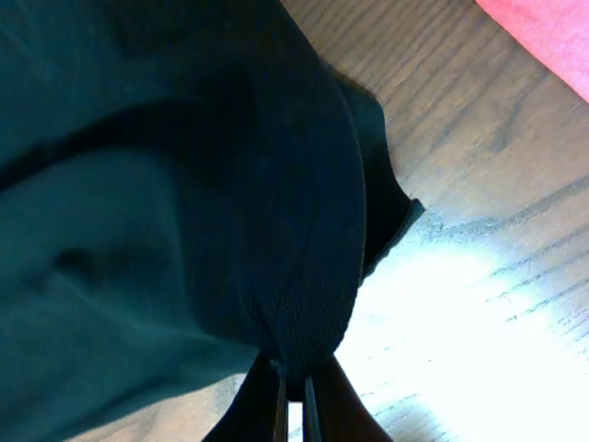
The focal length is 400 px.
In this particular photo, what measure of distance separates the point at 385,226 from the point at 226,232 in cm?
8.5

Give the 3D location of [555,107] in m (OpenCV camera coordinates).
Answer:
(0.122, -0.053, 0.186)

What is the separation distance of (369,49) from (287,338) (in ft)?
0.492

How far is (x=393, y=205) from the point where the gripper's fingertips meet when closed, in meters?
0.131

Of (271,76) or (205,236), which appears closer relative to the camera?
(271,76)

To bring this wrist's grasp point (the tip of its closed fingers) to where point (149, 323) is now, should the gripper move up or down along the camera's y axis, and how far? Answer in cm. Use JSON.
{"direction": "down", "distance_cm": 2.7}

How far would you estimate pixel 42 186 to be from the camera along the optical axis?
0.219m

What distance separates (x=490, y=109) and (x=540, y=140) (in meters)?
0.029

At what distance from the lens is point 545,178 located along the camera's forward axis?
19.6 cm

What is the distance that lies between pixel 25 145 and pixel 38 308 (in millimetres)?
100

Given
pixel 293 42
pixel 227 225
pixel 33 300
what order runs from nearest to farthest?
1. pixel 293 42
2. pixel 227 225
3. pixel 33 300

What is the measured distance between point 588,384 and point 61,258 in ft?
1.028

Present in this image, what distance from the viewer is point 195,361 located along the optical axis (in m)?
0.249

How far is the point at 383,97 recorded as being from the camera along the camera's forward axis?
0.629 ft

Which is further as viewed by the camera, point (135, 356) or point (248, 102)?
point (135, 356)

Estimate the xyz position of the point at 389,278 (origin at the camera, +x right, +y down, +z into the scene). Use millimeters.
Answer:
(52, 31, 219)

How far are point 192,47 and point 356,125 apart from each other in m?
0.089

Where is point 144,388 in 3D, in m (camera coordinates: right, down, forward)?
(-0.098, 0.110, 0.259)

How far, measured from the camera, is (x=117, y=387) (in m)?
0.260

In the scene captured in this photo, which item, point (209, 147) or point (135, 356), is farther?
point (135, 356)

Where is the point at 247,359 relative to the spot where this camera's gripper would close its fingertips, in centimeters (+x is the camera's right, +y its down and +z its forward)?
(-2.8, 4.9, 14.5)

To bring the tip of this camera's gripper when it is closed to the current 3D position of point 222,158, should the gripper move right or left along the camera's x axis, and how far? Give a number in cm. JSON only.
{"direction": "left", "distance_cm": 3.6}

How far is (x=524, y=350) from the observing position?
0.224 metres

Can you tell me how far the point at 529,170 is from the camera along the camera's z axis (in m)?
0.195

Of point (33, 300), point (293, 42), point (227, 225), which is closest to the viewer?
point (293, 42)

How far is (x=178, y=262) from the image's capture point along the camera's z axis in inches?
8.81

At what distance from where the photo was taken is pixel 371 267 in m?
0.219
